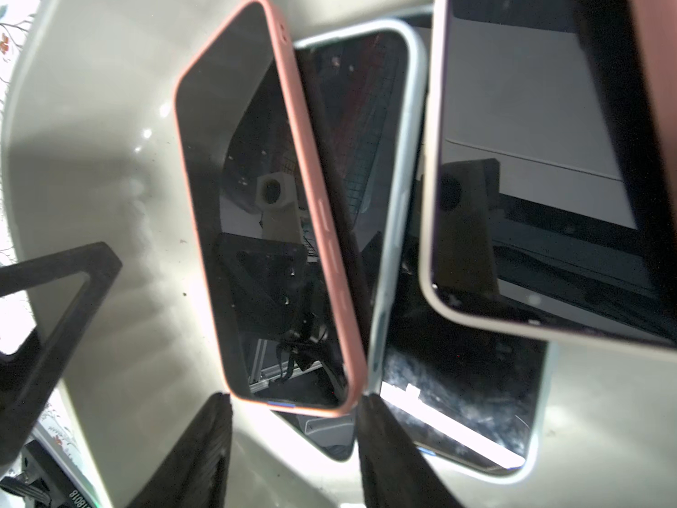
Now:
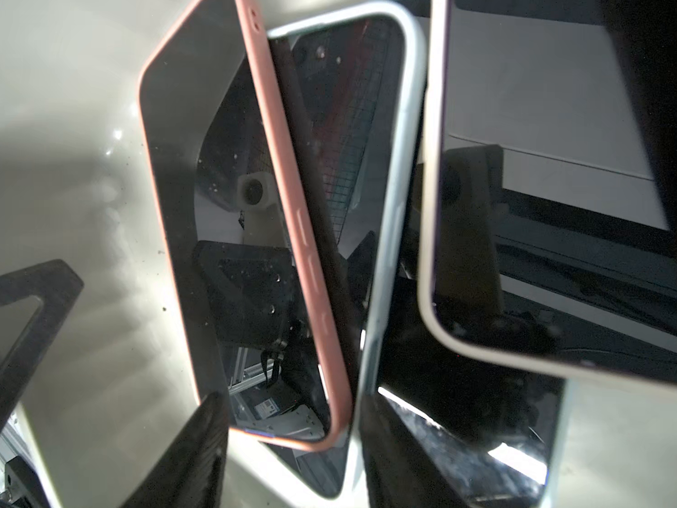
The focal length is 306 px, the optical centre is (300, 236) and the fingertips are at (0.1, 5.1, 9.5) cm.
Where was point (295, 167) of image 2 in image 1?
[317, 160]
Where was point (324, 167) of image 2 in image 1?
[340, 164]
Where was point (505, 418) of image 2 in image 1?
[495, 383]
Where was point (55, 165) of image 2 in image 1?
[90, 159]
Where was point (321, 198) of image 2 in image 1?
[340, 189]
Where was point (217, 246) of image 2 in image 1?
[237, 239]
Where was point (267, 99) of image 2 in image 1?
[293, 101]
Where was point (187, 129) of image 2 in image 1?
[216, 130]
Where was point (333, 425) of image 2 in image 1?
[350, 391]
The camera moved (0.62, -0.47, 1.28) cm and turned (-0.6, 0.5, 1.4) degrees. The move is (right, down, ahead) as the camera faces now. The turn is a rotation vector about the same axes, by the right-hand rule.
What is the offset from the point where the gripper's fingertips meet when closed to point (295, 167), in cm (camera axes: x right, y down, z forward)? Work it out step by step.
In image 1: (317, 160)
Lens distortion: small
Corrected for the turn = (317, 160) rotated by (0.6, -0.5, -1.4) degrees = (312, 156)
Disparity in x = 312 - 295 = 17 px
Pixels from centre = 312 - 300 = 12 px
Depth = (focal length * move right - pixels from centre * move ahead) / disparity = (306 * 0.62 - 12 * 1.28) / 17 = (189.72 - 15.36) / 17 = 174.36 / 17 = 10.3 cm
Right of the camera = (x - centre x) * depth / focal length = (295 - 300) * 10.3 / 306 = -0.2 cm
Down from the camera = (y - centre y) * depth / focal length = (167 - 236) * 10.3 / 306 = -2.3 cm
From the fingertips = (right, down, depth) - fingertips = (-0.2, -2.3, 10.3) - (0.1, 5.1, 9.5) = (-0.3, -7.4, 0.8) cm
Between the fingers? no
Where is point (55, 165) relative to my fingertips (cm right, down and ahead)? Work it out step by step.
In image 1: (90, 159)
Lens distortion: small
Corrected for the turn = (90, 159) rotated by (0.6, -0.5, -1.4) degrees = (84, 160)
Disparity in x = 84 - 55 = 29 px
Pixels from centre = 84 - 300 = -216 px
Depth = (focal length * move right - pixels from centre * move ahead) / disparity = (306 * 0.62 - (-216) * 1.28) / 29 = (189.72 - (-276.48)) / 29 = 466.2 / 29 = 16.1 cm
Right of the camera ~ -12.9 cm
Down from the camera ~ -3.5 cm
From the fingertips = (right, down, depth) - fingertips = (-12.9, -3.5, 16.1) - (0.1, 5.1, 9.5) = (-13.0, -8.6, 6.6) cm
Between the fingers? no
